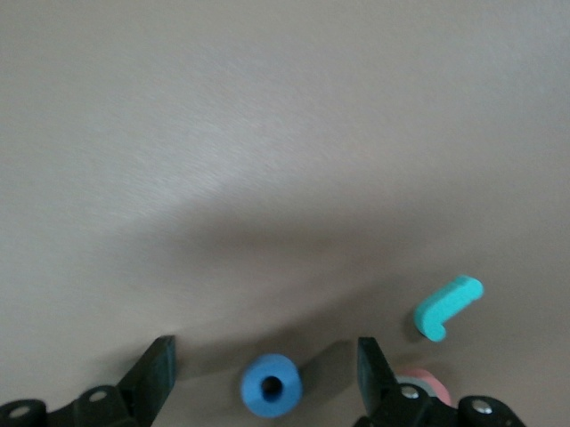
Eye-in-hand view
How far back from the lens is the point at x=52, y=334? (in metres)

0.142m

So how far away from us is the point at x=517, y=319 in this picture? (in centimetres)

15.8cm

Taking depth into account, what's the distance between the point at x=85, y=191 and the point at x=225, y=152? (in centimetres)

6.0cm

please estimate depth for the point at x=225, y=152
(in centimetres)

14.5cm

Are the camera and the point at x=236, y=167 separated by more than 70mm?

Yes

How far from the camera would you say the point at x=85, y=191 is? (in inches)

5.5in

